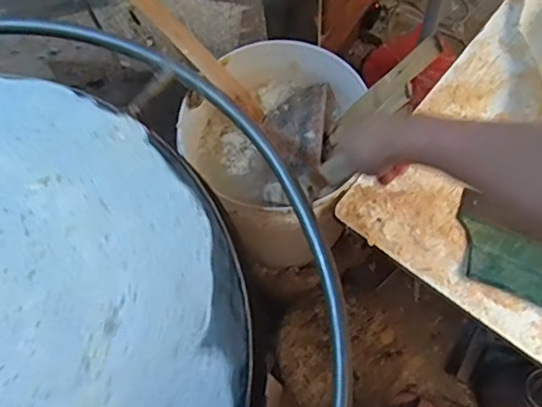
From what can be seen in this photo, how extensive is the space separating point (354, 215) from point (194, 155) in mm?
293

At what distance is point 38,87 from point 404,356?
2.698 feet

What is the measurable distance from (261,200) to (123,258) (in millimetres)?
333

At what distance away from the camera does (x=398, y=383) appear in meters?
1.052

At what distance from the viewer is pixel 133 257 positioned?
0.544m

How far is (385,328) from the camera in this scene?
3.615ft

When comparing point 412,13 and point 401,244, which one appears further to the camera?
point 412,13

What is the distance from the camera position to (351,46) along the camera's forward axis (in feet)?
5.422

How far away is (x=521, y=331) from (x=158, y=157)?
484 millimetres

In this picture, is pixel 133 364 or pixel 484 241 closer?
pixel 133 364

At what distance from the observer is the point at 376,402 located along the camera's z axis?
102.3 centimetres

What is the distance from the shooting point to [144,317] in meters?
0.521

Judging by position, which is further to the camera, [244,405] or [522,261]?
[522,261]

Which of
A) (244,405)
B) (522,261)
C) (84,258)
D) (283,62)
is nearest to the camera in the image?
(244,405)

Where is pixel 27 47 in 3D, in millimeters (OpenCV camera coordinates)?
(-409, -261, 958)

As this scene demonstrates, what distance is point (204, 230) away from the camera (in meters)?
0.552

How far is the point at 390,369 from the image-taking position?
1057mm

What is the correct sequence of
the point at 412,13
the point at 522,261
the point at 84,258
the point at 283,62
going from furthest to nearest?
the point at 412,13
the point at 283,62
the point at 522,261
the point at 84,258

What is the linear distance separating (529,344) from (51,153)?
0.600 meters

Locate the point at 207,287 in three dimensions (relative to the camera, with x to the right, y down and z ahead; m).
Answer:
(-0.061, 0.082, 0.528)

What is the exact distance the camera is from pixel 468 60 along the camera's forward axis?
2.727ft

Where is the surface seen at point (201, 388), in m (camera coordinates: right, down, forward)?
(-0.062, 0.167, 0.490)

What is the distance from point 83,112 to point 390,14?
49.08 inches
